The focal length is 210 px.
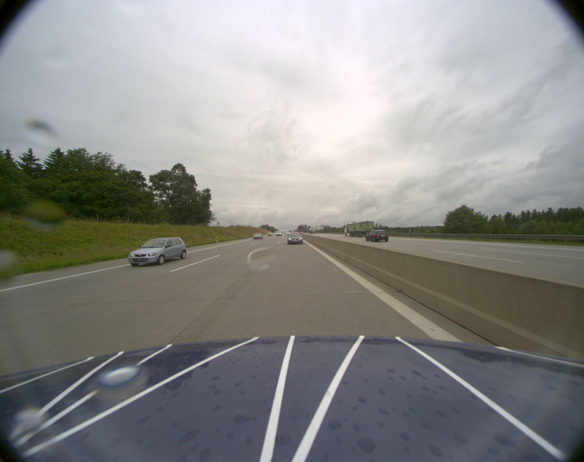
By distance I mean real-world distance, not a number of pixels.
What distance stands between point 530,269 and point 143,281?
15.2 metres

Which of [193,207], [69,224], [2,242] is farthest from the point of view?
[193,207]

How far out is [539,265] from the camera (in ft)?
29.8

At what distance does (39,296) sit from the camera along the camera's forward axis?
6.12 metres

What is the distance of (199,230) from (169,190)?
72.6ft

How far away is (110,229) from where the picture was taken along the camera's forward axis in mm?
21825

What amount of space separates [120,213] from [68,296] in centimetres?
3442

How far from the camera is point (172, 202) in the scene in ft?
188

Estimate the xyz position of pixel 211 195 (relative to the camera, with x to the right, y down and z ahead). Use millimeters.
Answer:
(-24568, -11343, 61389)

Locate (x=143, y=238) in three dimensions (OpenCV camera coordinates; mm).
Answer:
(-18018, 574, 24759)

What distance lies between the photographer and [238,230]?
76.0 m

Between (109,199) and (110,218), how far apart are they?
2889 millimetres

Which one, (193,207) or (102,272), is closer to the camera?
(102,272)

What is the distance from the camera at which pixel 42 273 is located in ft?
34.7

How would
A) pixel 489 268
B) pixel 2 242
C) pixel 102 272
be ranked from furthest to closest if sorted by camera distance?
pixel 2 242 → pixel 102 272 → pixel 489 268

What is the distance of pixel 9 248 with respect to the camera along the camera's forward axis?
41.9 feet

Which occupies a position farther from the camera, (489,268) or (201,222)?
(201,222)

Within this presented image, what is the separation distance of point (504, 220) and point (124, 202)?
9891cm

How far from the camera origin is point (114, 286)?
23.3 ft

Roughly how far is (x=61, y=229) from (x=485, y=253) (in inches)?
1287

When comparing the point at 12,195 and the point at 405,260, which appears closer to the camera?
the point at 405,260

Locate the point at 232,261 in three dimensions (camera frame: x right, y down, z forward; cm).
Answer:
(-353, 163, 1202)

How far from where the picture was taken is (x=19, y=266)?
11.7 m
